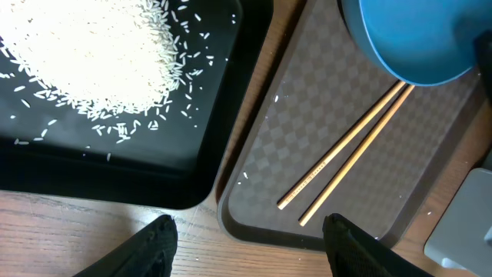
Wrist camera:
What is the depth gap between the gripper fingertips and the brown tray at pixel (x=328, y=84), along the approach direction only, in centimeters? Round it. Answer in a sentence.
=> In the gripper's forward direction, the gap from the tips to the brown tray at pixel (x=328, y=84) measures 19 centimeters.
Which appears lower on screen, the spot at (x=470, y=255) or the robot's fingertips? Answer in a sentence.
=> In the camera image, the spot at (x=470, y=255) appears lower than the robot's fingertips.
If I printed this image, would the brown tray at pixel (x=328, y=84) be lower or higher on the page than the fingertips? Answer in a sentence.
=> The brown tray at pixel (x=328, y=84) is higher in the image.
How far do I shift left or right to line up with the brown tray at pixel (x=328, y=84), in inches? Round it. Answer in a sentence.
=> The left/right displacement of the brown tray at pixel (x=328, y=84) relative to the tool tip is 3 inches to the right.
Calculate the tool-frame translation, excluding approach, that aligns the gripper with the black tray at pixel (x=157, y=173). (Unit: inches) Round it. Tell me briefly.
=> You'd move 3 inches to the left and 2 inches down.
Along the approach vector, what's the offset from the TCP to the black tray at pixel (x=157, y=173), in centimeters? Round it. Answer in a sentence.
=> Moving straight along its axis, the tool tip reaches the level of the black tray at pixel (x=157, y=173) after 12 centimeters.
